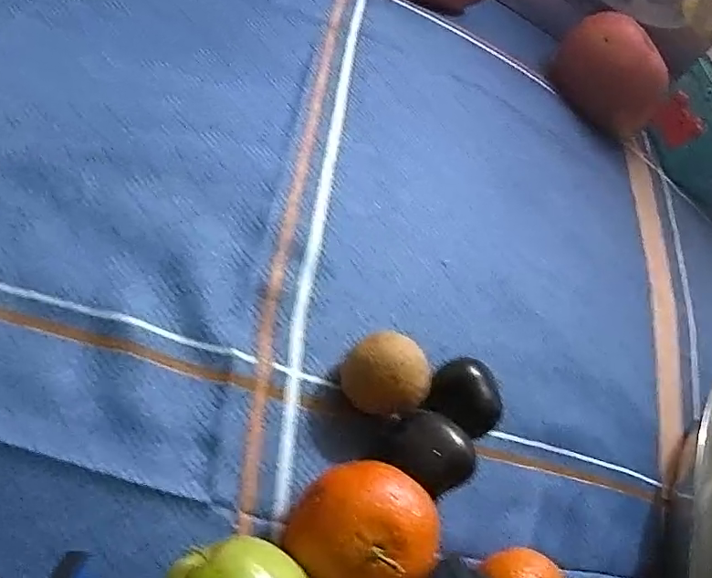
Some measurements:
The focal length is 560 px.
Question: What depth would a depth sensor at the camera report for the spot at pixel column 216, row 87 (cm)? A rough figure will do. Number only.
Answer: 20

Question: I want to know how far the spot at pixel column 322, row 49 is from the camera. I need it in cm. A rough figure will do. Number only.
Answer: 23

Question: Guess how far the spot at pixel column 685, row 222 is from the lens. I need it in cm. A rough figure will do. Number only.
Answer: 35

